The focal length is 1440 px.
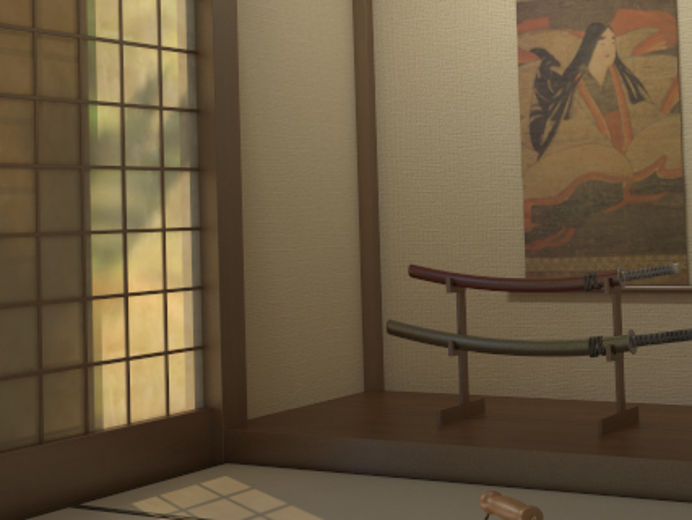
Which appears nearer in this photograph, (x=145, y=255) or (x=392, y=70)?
(x=145, y=255)

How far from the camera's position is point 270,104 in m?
6.56

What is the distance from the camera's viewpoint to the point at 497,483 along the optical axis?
18.1ft

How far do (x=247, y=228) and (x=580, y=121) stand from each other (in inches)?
64.8

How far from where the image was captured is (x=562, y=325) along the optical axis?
6854 millimetres

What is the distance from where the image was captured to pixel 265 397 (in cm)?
651

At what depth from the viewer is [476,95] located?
7.01m

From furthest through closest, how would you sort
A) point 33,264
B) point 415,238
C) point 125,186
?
1. point 415,238
2. point 125,186
3. point 33,264

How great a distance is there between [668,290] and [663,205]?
14.8 inches

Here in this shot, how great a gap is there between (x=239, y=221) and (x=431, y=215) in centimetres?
130

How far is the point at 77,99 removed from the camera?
212 inches

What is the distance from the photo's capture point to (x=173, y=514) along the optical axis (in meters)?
5.03

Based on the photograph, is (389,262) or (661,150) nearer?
(661,150)

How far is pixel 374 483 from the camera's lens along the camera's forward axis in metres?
5.54

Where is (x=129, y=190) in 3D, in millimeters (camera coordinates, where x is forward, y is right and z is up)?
(5683, -862, 273)

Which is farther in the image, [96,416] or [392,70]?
[392,70]

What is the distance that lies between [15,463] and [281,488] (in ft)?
3.33

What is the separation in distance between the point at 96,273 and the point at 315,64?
191 cm

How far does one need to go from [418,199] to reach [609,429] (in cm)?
180

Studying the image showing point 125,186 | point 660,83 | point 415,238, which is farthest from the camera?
point 415,238

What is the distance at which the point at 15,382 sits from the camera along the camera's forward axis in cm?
511

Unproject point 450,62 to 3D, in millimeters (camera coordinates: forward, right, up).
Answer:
(7071, 515, 971)

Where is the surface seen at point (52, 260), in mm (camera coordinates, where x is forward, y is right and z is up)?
(5285, -1083, -4)
